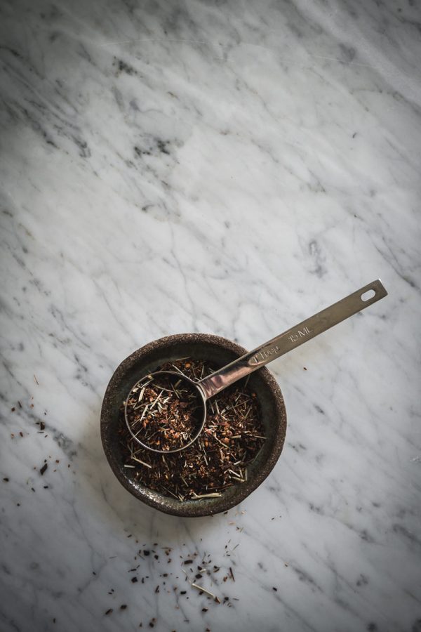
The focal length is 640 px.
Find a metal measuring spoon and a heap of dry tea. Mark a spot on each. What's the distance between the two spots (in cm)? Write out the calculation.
Metal measuring spoon: pixel (263, 354), depth: about 31.7 cm
Heap of dry tea: pixel (210, 446), depth: about 32.0 cm
Offset in the image plane: about 5.3 cm
Depth offset = 32.0 - 31.7 = 0.3 cm
Total distance = sqrt(offset in the image plane^2 + depth offset^2) = sqrt(5.3^2 + 0.3^2) = 5.3 cm
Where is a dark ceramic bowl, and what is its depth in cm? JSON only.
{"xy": [219, 359], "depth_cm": 32.8}
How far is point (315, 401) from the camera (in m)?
0.350
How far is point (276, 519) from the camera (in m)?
0.348
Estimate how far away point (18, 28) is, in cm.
34.9
